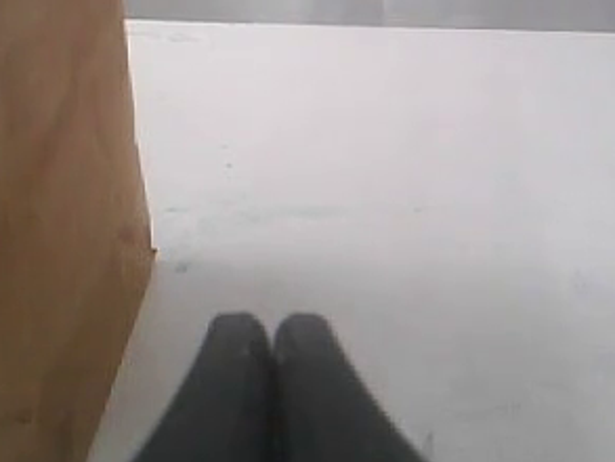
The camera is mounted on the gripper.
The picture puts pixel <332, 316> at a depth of 463 millimeters.
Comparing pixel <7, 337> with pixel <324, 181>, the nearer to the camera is pixel <7, 337>.
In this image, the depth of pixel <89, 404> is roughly 394 millimeters.
